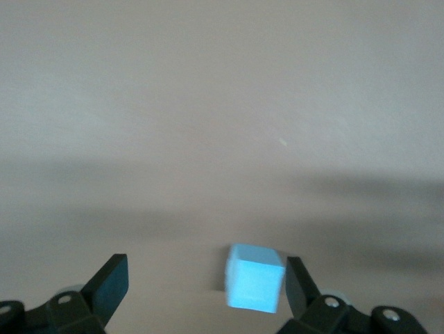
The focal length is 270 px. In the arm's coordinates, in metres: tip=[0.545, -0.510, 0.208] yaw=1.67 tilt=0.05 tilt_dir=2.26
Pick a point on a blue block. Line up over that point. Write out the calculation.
Blue block: pixel (254, 278)
Where the gripper would land: (210, 207)
Error right in the picture ≈ 0.052 m
Error up in the picture ≈ -0.079 m
Picture right, in the arm's axes = (cos(yaw), sin(yaw)) = (cos(1.67), sin(1.67)) = (-0.099, 0.995)
Picture up, in the arm's axes = (-sin(yaw), cos(yaw)) = (-0.995, -0.099)
Move = error right * picture right + error up * picture up = 0.052 * (-0.099, 0.995) + (-0.079) * (-0.995, -0.099) = (0.073, 0.060) m
Target = tip + move = (0.545, -0.510) + (0.073, 0.060) = (0.618, -0.450) m
Length of the move = sqrt(0.073^2 + 0.060^2) = 0.094 m
Lined up to begin with (within 0.02 m)? 0.094 >= 0.02, so no
